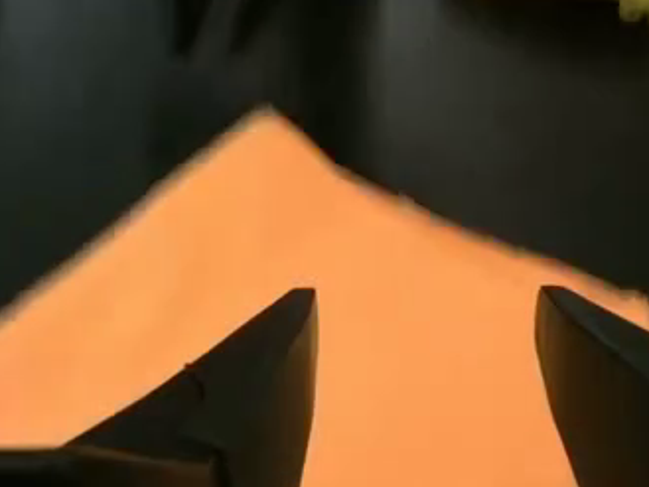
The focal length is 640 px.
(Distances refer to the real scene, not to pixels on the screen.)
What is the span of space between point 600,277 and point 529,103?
0.326 ft

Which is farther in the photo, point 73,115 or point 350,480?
point 73,115

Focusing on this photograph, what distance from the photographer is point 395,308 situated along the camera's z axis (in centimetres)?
22.7

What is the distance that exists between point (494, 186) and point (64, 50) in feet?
0.786

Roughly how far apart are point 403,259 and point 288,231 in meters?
0.047

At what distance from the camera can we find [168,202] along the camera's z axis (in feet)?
0.882

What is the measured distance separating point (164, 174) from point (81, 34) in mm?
129

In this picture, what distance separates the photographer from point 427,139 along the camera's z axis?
0.921 feet

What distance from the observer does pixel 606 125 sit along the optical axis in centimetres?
27.7

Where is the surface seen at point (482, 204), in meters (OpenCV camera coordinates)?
(0.064, -0.016, 0.255)

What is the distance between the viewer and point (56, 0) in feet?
1.235

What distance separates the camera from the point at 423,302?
226mm

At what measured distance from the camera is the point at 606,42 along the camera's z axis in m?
0.314

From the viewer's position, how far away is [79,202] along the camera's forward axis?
275 mm

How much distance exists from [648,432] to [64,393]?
196 millimetres

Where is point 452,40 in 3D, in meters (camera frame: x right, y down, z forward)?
(0.067, -0.106, 0.325)

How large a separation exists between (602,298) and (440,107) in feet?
0.387

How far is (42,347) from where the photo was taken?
23.2cm

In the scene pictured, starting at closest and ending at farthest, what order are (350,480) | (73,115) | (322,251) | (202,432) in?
(202,432), (350,480), (322,251), (73,115)

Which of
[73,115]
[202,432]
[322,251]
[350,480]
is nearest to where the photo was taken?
[202,432]

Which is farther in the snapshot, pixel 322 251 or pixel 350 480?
pixel 322 251

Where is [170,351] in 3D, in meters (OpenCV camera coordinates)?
(-0.052, 0.037, 0.226)

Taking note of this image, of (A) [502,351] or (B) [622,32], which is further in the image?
(B) [622,32]
